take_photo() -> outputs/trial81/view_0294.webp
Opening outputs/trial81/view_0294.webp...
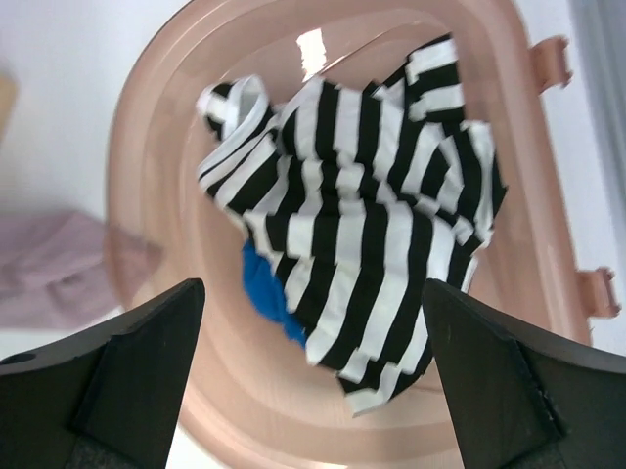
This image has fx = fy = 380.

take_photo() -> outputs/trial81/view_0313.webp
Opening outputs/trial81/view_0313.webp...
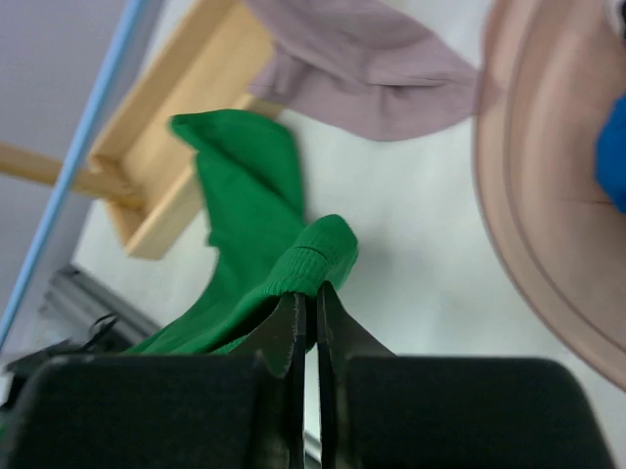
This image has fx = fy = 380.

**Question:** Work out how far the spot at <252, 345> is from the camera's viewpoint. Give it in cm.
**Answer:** 8.4

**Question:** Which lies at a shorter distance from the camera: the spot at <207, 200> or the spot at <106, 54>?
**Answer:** spot at <207, 200>

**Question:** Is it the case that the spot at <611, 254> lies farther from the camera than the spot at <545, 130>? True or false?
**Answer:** false

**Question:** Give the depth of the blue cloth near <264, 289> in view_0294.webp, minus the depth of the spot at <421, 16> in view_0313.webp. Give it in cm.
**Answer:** -7.2

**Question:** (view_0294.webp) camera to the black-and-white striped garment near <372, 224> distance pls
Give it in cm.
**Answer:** 29.4

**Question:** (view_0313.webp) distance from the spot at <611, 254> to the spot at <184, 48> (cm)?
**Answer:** 61.5

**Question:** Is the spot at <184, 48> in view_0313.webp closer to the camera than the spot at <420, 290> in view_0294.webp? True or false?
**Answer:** false

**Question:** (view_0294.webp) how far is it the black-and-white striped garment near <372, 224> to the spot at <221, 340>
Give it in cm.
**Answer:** 19.7

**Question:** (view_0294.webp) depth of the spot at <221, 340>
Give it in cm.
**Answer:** 38.0

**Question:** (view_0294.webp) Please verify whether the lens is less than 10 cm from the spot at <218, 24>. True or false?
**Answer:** false

